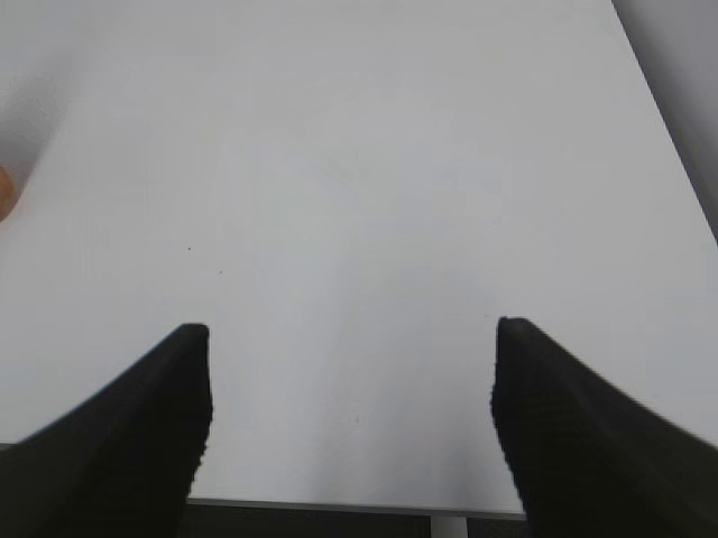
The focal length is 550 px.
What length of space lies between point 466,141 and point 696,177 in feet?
0.681

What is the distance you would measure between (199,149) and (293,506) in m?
0.294

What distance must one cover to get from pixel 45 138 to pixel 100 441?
0.470 meters

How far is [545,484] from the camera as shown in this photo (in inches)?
3.78

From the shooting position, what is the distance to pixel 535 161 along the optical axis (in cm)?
47.0

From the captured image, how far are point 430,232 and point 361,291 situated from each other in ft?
0.248

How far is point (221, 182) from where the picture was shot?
1.460 ft

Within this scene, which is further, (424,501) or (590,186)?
(590,186)

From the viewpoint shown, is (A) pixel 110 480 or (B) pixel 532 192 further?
(B) pixel 532 192

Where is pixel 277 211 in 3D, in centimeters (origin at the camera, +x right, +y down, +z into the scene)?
(-6.5, -2.9, 42.9)

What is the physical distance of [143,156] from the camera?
458 mm

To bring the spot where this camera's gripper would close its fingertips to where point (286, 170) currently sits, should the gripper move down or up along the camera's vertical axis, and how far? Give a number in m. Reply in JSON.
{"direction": "up", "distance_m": 0.090}

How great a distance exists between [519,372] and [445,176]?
14.34 inches

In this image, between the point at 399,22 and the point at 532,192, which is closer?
the point at 532,192

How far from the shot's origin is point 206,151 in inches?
18.28

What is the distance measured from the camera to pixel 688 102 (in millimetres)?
513

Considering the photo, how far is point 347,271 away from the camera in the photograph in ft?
1.303

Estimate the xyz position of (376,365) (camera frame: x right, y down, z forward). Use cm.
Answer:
(1.0, 7.6, 35.5)

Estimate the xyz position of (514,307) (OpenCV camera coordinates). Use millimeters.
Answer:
(106, 41, 384)

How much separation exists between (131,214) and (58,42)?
0.250m

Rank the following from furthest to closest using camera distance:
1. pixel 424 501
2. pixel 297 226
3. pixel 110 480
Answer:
1. pixel 297 226
2. pixel 424 501
3. pixel 110 480

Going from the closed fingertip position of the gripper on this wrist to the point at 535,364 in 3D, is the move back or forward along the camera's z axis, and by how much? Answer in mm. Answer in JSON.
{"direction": "back", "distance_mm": 24}

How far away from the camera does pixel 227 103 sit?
0.502m

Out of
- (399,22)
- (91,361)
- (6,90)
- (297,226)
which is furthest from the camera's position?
(399,22)

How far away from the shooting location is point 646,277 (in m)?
0.403

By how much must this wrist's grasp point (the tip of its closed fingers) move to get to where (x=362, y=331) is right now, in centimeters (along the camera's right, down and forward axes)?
(0.2, 3.0, 24.9)

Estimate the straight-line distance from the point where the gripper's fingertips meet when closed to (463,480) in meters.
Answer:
0.231
